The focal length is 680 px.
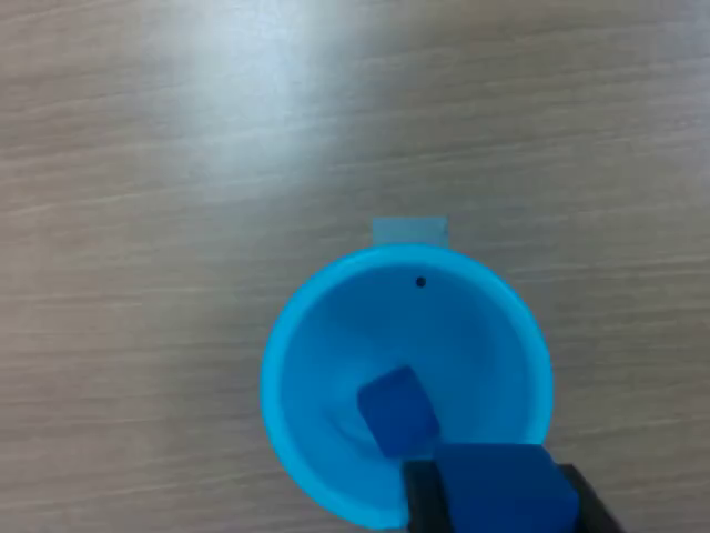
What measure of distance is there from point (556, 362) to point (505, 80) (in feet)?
0.415

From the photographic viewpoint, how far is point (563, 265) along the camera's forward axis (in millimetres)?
302

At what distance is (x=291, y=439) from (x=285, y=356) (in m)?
0.028

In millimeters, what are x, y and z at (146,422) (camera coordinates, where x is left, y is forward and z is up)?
(94, 311, -70)

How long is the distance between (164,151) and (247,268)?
6.3cm

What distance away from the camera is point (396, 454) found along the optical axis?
0.274 meters

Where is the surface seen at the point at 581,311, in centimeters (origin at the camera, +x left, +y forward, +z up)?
(-10.1, 30.3, -1.9)

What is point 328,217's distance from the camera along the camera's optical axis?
30.3cm

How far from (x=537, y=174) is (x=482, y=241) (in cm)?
3.8

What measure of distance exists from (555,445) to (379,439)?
0.087m

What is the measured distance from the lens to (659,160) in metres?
0.298

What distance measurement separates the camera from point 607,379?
304mm

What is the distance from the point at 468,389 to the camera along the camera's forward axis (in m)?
0.290

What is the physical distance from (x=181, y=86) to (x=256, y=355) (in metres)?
0.125

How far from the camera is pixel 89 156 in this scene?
30.4 cm

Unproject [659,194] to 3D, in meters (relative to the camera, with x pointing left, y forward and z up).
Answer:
(-0.133, 0.299, 0.032)

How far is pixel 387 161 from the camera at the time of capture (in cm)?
30.1

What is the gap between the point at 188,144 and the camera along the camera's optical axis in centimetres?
30.3
